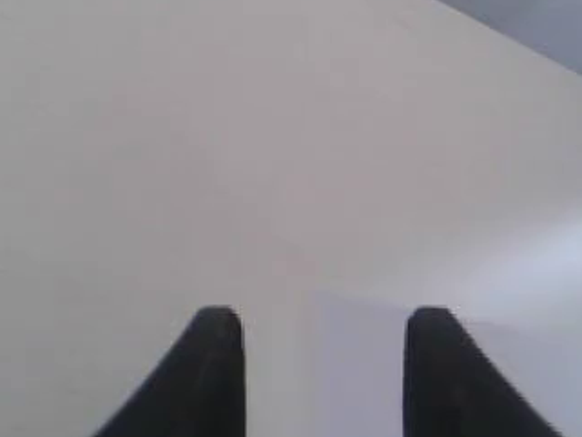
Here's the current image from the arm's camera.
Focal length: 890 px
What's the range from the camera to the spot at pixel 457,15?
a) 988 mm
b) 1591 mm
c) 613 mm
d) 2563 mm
c
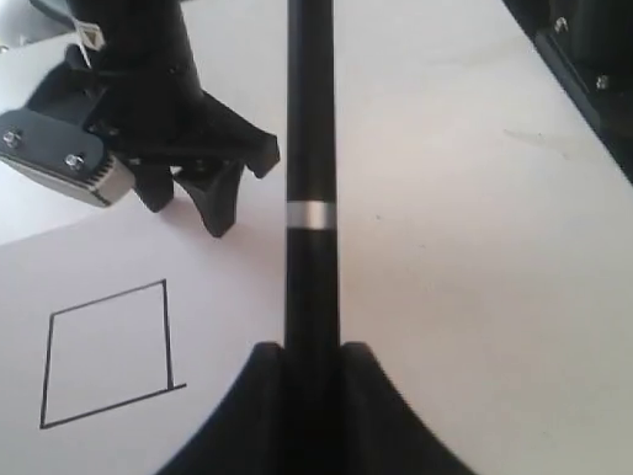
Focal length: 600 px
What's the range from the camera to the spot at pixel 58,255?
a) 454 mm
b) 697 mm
a
